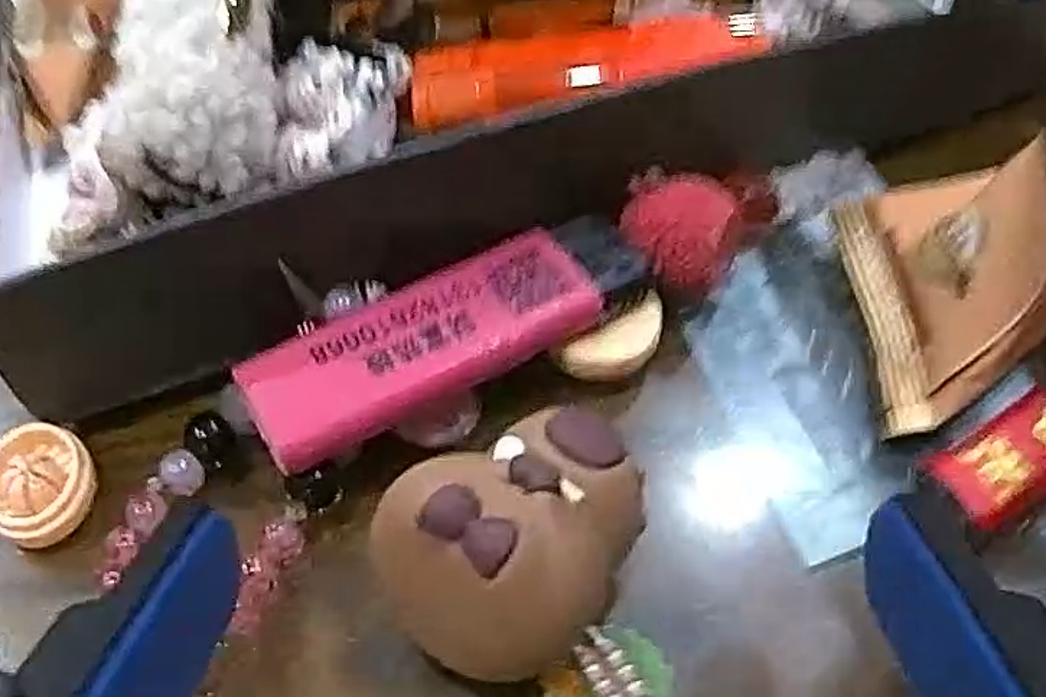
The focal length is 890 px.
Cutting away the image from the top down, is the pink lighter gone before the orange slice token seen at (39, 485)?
Yes.
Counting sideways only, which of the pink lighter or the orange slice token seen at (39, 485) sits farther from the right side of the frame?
The orange slice token.
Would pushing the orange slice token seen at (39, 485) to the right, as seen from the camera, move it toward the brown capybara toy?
Yes.
